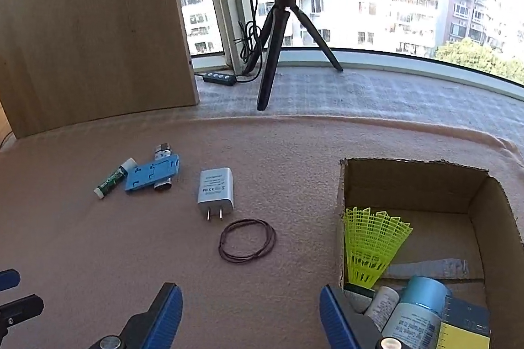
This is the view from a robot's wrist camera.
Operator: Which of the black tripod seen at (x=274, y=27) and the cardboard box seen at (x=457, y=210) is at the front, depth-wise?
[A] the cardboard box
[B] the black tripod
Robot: A
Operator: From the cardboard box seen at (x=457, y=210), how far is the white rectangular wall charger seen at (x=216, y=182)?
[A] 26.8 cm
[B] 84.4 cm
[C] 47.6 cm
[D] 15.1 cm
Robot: A
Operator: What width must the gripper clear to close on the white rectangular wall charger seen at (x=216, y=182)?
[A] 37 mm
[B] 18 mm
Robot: A
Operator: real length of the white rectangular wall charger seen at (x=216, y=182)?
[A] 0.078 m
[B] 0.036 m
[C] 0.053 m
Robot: C
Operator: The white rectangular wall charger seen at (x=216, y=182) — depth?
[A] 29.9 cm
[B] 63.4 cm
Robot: A
